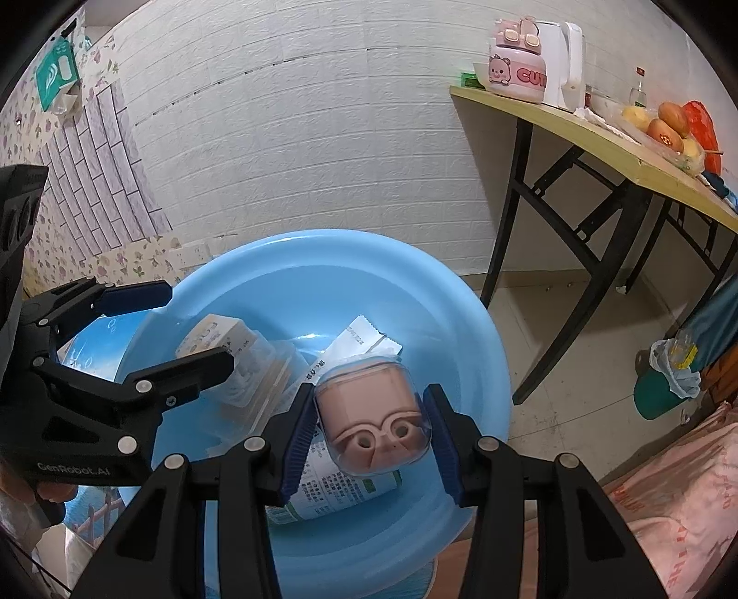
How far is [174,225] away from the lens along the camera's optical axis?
743 millimetres

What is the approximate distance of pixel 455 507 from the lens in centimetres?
9.0

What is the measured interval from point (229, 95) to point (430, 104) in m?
0.513

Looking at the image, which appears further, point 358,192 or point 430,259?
point 358,192

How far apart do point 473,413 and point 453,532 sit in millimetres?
62

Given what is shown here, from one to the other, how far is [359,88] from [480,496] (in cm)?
75.6

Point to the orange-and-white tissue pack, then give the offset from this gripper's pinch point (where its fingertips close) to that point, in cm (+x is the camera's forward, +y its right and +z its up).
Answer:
(212,339), offset (3.3, -10.3, 2.2)

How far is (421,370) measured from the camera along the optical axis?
0.201m

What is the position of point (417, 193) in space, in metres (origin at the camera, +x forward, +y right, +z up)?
(0.755, 0.137, 0.356)

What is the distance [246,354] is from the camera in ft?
0.576

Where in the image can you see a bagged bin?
(669, 378)

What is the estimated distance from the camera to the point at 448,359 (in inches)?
6.71

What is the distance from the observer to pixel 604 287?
372 mm

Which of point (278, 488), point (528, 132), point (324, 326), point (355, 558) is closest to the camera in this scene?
point (278, 488)

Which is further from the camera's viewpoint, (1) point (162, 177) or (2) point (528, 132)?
(1) point (162, 177)

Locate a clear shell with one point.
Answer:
(374, 415)

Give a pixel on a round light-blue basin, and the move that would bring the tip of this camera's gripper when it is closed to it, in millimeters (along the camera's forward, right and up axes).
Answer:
(323, 258), offset (103, -40, 85)

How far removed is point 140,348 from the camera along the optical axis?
0.529ft

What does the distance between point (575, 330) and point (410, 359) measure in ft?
1.504

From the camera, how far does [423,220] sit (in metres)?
0.824

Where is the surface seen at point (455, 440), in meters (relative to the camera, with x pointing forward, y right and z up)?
(0.080, 0.027, -0.039)

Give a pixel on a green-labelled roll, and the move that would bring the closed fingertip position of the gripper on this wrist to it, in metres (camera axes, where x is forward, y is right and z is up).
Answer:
(332, 489), offset (0.010, -0.022, -0.063)
